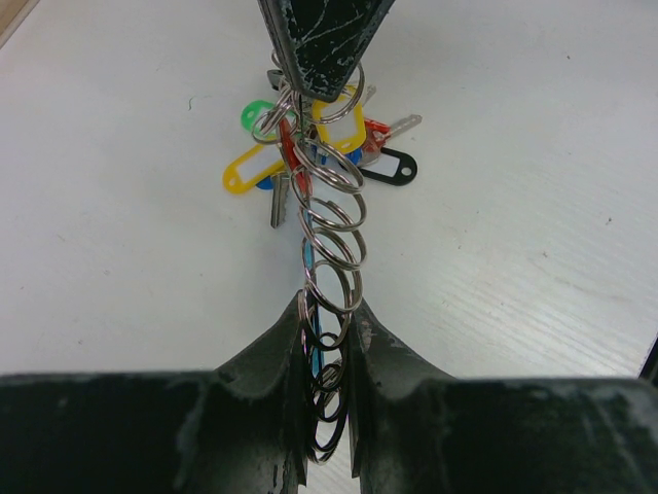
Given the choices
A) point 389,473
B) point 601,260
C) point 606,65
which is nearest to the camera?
point 389,473

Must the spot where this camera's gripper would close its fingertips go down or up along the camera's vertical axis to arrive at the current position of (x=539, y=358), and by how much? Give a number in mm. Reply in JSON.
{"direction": "down", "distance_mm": 38}

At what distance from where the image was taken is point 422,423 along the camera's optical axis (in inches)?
1.37

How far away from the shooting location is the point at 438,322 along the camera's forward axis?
21.5cm

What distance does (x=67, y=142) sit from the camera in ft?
0.914

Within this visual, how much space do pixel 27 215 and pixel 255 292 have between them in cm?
17.2

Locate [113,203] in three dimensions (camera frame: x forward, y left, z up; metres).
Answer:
(0.261, 0.145, 0.028)

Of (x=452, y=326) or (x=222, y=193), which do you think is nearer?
(x=452, y=326)

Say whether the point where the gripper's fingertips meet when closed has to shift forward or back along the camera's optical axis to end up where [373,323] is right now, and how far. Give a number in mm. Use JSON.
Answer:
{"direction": "back", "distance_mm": 42}

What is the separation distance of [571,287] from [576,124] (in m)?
0.097

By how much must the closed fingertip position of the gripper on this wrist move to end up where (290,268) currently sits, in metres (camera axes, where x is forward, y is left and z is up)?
(0.084, 0.024, 0.007)

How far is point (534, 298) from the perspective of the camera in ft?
0.692

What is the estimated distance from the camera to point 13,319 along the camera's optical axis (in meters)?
0.249

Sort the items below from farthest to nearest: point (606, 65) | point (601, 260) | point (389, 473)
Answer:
point (606, 65) → point (601, 260) → point (389, 473)

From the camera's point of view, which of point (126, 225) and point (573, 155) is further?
point (126, 225)

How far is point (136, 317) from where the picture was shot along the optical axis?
0.238 m

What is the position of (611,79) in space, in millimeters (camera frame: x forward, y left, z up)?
(236, -164, 99)

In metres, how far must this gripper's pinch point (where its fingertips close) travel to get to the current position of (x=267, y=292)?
0.090

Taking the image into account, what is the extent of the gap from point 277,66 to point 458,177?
13.8cm

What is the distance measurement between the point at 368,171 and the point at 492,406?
0.705 ft

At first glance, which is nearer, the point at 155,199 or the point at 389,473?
the point at 389,473

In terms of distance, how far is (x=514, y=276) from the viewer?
8.48 inches

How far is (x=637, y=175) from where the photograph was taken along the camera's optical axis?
8.65 inches

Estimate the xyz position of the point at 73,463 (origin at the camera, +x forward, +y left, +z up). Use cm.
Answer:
(2.9, 1.9, -1.6)

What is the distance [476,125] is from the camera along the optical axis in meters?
0.240

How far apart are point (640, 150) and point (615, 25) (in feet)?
0.279

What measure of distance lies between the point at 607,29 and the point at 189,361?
320 millimetres
